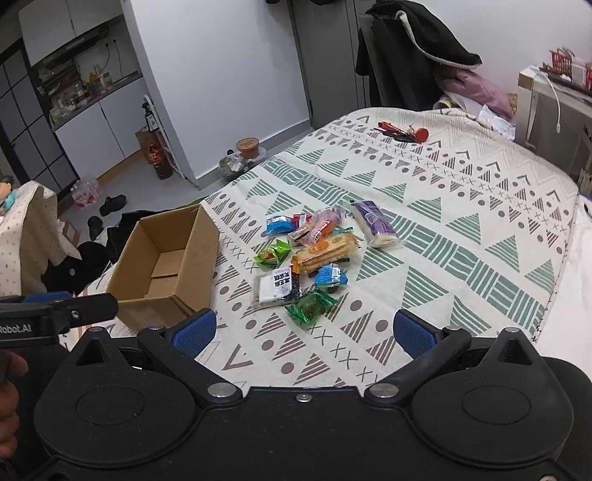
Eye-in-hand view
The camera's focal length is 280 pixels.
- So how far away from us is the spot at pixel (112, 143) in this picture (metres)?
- 1.921 metres
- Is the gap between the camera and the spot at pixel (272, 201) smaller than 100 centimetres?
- yes
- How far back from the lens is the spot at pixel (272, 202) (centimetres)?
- 57.5 centimetres
